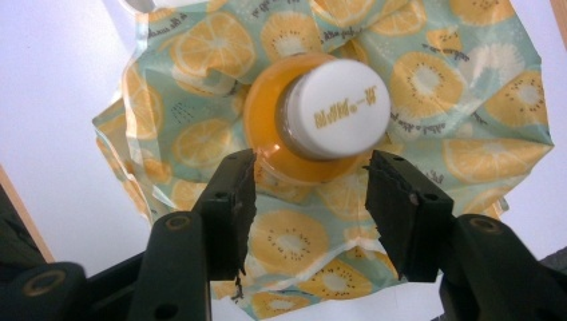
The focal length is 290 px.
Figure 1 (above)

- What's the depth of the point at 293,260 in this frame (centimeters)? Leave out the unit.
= 18.5
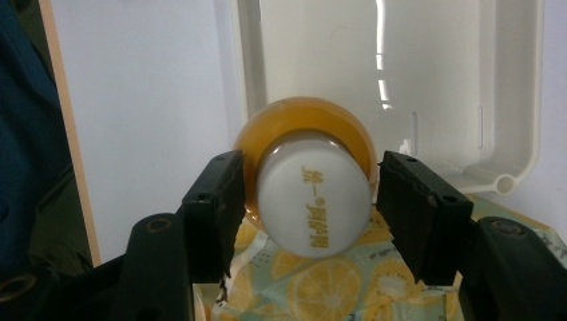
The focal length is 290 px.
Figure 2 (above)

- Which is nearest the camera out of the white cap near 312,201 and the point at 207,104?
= white cap near 312,201
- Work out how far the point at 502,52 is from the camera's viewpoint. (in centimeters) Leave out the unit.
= 22.1
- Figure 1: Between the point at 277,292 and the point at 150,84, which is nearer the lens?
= point at 150,84
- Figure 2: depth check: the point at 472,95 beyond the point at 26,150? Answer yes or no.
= No
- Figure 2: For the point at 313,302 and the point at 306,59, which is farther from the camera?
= point at 306,59
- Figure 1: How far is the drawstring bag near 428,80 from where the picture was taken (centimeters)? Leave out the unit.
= 19.3
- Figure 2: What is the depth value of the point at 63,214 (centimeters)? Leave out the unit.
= 31.2
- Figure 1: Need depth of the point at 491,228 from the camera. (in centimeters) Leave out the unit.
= 6.7
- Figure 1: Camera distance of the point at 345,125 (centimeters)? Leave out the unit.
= 8.9
